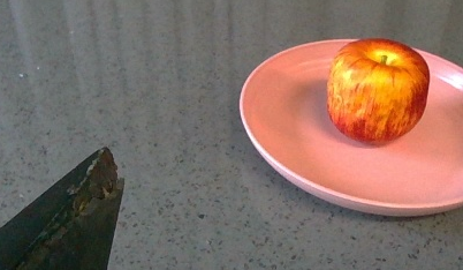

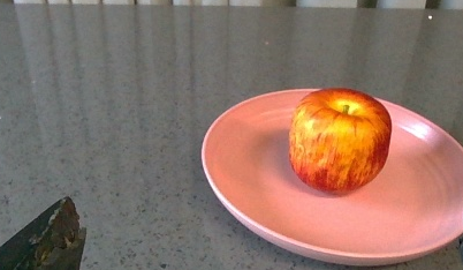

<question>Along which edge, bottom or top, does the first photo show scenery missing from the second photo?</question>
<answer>bottom</answer>
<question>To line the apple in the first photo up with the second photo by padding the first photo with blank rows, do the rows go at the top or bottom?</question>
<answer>top</answer>
